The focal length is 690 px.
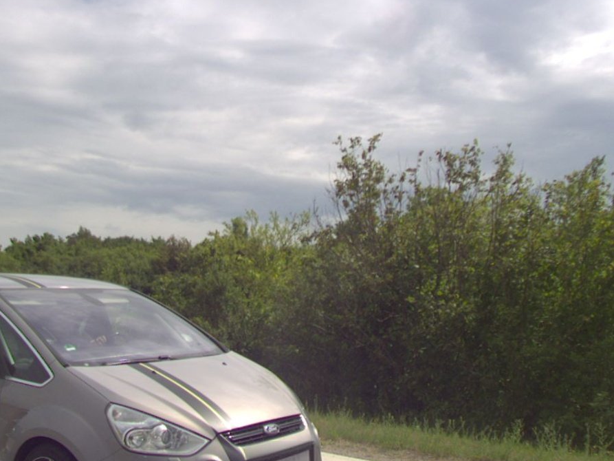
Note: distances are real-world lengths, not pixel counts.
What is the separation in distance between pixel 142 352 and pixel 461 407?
751cm

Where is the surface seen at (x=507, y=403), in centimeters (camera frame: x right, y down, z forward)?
(299, 256, 1070)

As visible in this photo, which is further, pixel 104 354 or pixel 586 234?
pixel 586 234

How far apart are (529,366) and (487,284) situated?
1.99 metres

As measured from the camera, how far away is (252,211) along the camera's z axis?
18.7 m

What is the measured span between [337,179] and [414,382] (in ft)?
13.8

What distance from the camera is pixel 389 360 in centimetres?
1191

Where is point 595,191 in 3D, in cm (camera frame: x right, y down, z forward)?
(420, -52, 1081)

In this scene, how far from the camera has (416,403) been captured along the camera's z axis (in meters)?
11.9

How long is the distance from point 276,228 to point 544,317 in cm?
813

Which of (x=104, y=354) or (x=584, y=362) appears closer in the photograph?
(x=104, y=354)

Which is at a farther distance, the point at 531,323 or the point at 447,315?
the point at 447,315

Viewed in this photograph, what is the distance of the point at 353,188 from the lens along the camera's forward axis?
1312 cm

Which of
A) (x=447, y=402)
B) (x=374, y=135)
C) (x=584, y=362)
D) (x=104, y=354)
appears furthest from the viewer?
(x=374, y=135)

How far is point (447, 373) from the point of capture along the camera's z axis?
11.4m

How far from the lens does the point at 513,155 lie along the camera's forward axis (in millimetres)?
11643

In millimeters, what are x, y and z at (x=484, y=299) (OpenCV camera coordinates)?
(2820, 1104, 11466)

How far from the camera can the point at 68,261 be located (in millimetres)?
68909

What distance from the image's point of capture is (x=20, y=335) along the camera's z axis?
6.03 m

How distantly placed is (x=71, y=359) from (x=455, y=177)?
30.8 ft

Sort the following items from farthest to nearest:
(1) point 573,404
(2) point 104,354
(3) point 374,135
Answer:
(3) point 374,135, (1) point 573,404, (2) point 104,354

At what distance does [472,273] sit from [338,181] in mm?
3989

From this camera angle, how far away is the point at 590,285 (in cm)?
1095
